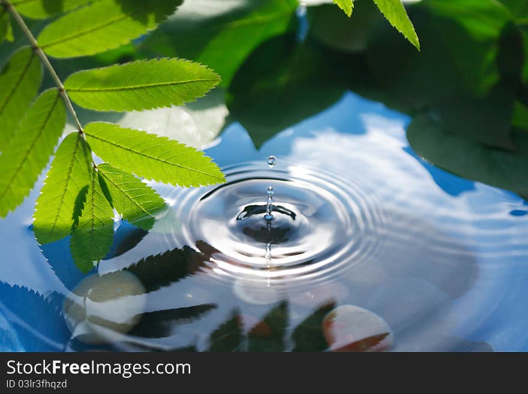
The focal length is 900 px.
- Give me the range from the camera to the submerged pebble at pixel (104, 306). Answer in a sentence.
- The estimated depth of the submerged pebble at pixel (104, 306) from the camera is 29.3cm.
- Which is nearer in depth, the green leaf at pixel (141, 85) or the surface at (372, 253)? Answer in a sentence.
- Checking the green leaf at pixel (141, 85) against the surface at (372, 253), the one with less depth is the green leaf at pixel (141, 85).
- If I'm looking through this camera, how far away is the surface at (389, 72)? Answer in a sentence.
- The camera sees the surface at (389, 72) at a depth of 43.4cm.
- what depth is the surface at (458, 180) at
Answer in a sentence.
- The surface at (458, 180) is at a depth of 36.2cm.
- how far away is the surface at (184, 325) from the camera in this shot
Answer in a sentence.
- From the viewpoint of this photo, the surface at (184, 325) is 28.8cm away.
- Distance between the submerged pebble at pixel (104, 306) and the surface at (389, 72) please
Answer in a sentence.
- The estimated distance from the surface at (389, 72) to the submerged pebble at pixel (104, 306) is 20.3cm.
